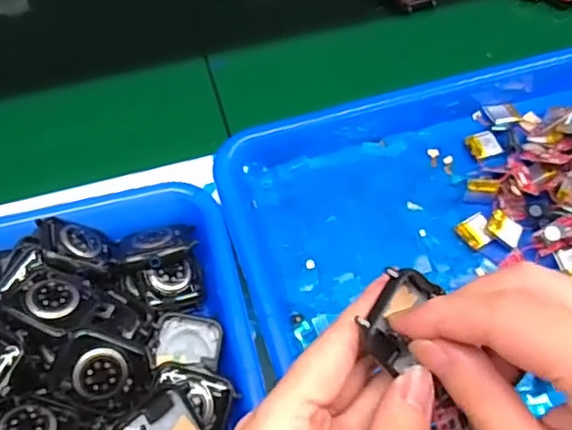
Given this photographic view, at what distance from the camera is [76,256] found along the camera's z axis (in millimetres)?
339

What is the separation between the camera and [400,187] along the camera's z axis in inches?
15.60

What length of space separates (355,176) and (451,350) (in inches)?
7.47

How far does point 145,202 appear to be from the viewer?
1.220 ft

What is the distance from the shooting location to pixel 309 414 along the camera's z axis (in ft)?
0.715

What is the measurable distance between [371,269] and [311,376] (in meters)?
0.152

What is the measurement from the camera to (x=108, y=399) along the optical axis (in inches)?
11.87

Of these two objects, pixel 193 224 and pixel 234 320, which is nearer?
pixel 234 320

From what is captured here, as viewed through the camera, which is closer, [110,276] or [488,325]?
[488,325]

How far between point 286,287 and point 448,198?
0.122 metres

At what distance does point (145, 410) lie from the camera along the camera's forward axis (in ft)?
0.997

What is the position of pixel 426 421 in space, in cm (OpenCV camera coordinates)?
(5.1, 7.4, 22.8)

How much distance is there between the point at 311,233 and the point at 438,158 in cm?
10.3

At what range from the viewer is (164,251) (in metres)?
0.343

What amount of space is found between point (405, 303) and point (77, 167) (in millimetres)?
619

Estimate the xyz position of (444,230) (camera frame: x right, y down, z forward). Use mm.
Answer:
(99, 9, 384)

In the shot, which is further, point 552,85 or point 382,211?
point 552,85

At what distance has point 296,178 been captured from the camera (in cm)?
40.2

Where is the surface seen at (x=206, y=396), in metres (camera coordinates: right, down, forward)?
(-0.040, 0.089, 0.308)

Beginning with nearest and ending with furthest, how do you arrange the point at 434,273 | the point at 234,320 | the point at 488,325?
1. the point at 488,325
2. the point at 234,320
3. the point at 434,273

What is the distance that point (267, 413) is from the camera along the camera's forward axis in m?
0.218

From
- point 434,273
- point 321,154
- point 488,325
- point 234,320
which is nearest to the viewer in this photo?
point 488,325

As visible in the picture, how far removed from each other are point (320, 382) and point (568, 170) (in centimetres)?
24.4
